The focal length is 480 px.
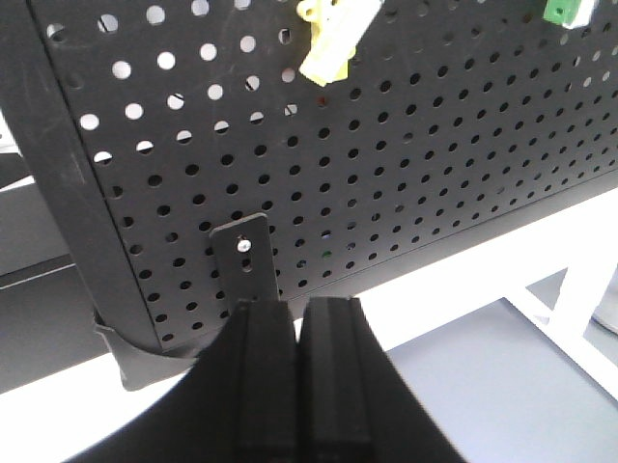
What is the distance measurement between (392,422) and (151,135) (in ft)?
0.487

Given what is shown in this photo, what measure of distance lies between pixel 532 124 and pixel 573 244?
118 millimetres

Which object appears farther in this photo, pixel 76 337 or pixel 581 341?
pixel 581 341

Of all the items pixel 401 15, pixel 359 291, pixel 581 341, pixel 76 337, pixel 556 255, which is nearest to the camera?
pixel 401 15

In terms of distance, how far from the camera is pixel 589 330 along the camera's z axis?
1279mm

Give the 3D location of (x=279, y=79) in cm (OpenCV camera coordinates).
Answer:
(-0.7, -5.4, 19.6)

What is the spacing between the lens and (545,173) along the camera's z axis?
31.6cm

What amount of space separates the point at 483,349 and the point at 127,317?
3.962ft

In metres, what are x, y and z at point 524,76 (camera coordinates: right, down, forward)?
(0.123, -0.072, 0.257)

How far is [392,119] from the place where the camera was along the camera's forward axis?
0.765ft

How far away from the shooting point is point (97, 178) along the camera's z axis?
187 mm

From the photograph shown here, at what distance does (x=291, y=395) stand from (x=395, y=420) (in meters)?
0.017

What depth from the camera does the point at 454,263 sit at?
326mm

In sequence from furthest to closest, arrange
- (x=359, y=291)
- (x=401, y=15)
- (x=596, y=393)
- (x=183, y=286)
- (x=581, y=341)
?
(x=581, y=341)
(x=596, y=393)
(x=359, y=291)
(x=183, y=286)
(x=401, y=15)

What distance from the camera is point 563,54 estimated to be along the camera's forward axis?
261mm

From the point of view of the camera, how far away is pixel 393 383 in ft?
0.263

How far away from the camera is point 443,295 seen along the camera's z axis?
0.315m

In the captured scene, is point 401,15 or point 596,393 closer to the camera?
point 401,15

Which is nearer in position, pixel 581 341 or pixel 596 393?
pixel 596 393

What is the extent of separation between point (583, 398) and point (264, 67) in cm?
126.5

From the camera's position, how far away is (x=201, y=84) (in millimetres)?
184

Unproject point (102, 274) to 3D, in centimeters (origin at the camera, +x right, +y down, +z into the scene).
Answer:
(-8.6, 2.8, 21.3)

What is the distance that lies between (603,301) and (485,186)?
128.6 centimetres
